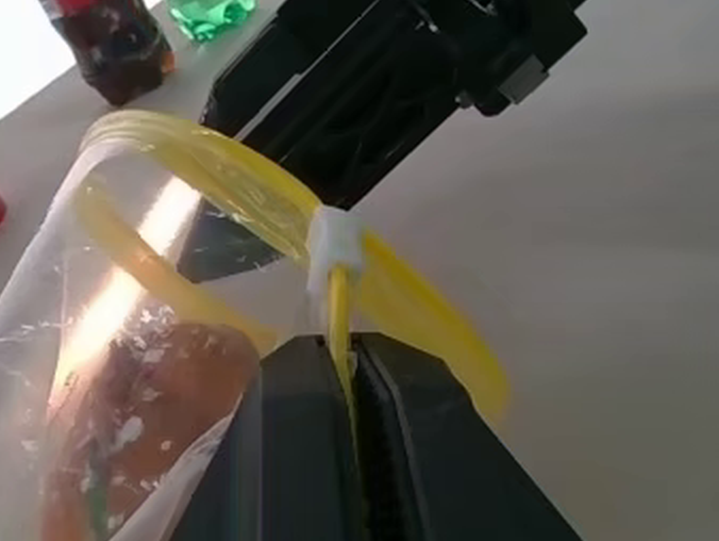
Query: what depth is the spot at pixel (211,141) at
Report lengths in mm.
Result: 127 millimeters.
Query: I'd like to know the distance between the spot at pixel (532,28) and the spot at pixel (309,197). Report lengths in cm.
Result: 6.6 centimeters.
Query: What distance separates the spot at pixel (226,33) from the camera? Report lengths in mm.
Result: 613 millimeters.
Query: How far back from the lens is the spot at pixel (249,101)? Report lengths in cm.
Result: 19.3 centimeters.
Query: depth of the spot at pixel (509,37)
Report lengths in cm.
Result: 16.0 centimeters.
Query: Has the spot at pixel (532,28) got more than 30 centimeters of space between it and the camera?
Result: No.
